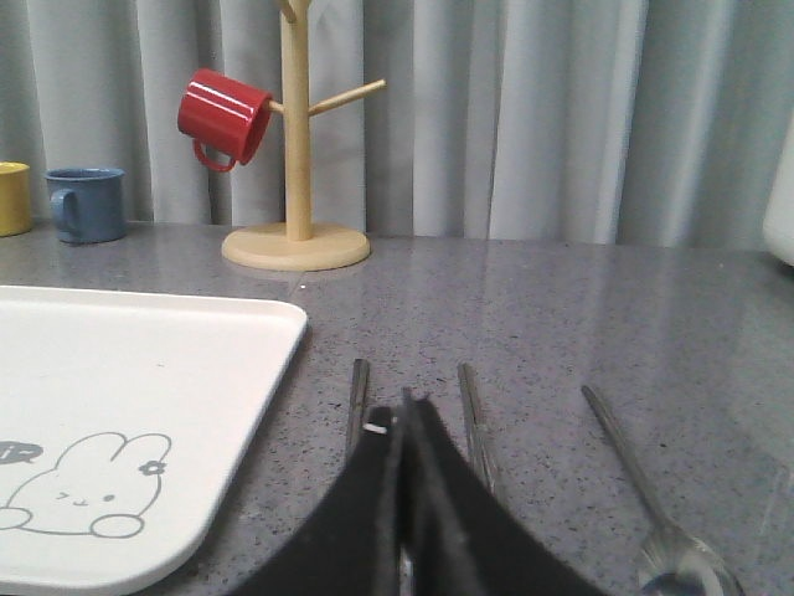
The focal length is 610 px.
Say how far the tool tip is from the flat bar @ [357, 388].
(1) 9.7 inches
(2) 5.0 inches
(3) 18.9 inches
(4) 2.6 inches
(1) 9.7 inches
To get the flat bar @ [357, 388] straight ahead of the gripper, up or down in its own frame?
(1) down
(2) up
(1) down
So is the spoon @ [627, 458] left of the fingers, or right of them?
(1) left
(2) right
(2) right
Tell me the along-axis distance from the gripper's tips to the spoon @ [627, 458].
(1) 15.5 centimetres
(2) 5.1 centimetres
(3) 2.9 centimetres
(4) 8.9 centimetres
(1) 15.5 centimetres
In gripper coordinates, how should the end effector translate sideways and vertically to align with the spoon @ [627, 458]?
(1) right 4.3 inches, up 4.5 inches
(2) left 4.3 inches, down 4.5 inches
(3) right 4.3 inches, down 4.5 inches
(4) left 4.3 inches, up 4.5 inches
(3) right 4.3 inches, down 4.5 inches
